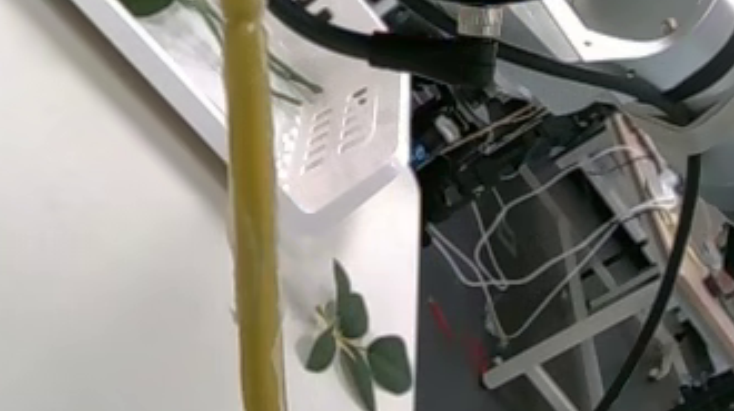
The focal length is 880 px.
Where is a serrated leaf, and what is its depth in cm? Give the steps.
Position in the image: (388, 363)
Edge pixels: (382, 339), (396, 395)
Size in the image = sqrt((396 - 382)^2 + (395 - 339)^2) = 58 px
Actual size: about 4.5 cm
Depth = focal length * actual size / size in the image = 880 * 4.5 / 58 = 68.3 cm
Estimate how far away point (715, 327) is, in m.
2.58
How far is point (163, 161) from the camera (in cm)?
62.5
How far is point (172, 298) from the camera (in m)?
0.54
